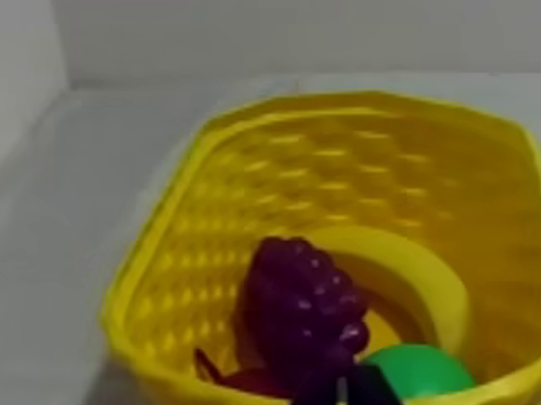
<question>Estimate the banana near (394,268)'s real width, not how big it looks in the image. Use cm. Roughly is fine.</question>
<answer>Approximately 4 centimeters.</answer>
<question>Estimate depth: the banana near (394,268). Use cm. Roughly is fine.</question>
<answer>Approximately 38 centimeters.</answer>
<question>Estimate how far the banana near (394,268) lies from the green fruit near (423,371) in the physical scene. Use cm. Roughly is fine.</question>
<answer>Approximately 10 centimeters.</answer>
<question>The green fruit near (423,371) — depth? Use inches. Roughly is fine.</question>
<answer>Approximately 11 inches.</answer>
